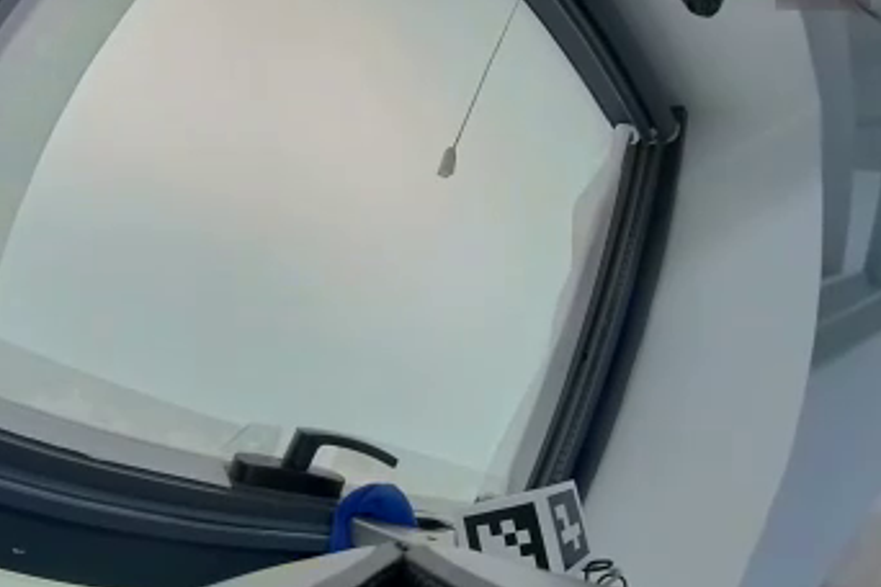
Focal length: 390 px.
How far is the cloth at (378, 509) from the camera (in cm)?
36.5
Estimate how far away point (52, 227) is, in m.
0.233
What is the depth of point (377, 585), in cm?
9.0
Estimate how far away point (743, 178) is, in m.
0.494
